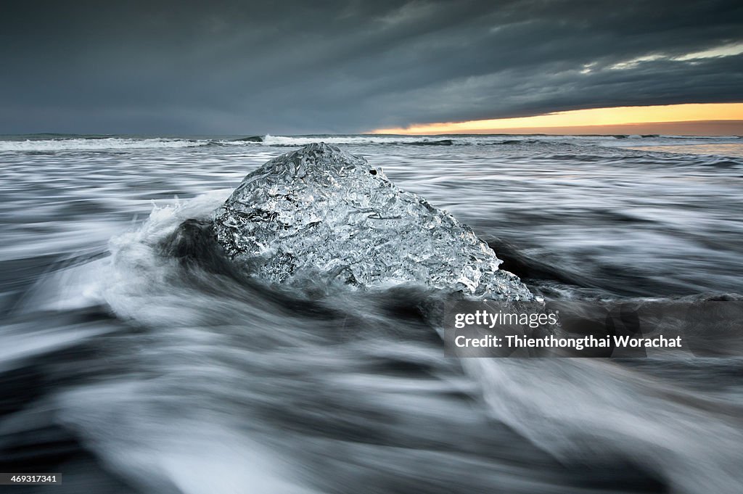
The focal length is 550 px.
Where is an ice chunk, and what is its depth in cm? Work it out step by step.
Position in the image: (352, 230)
Opposite edges: (227, 199), (530, 292)
Apparent size = √((530 − 227)² + (292 − 199)²) = 317 px
Physical size ≈ 100.0 cm
Distance = focal length × physical size / apparent size = 550 × 100.0 / 317 = 173.5 cm
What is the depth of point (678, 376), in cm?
137.9
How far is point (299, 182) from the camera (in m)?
1.79
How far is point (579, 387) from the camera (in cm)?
130.0
